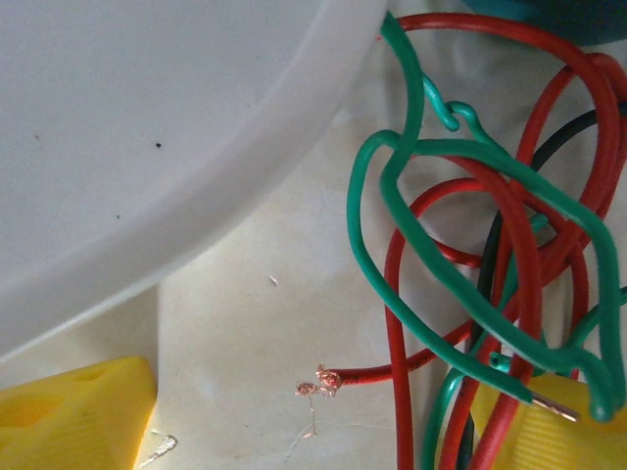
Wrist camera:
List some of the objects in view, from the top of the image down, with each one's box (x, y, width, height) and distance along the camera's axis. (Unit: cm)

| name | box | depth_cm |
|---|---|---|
| white plastic plate | [0, 0, 386, 357] | 9.9 |
| red wire | [334, 14, 293, 455] | 8.7 |
| black wire | [457, 103, 170, 367] | 9.9 |

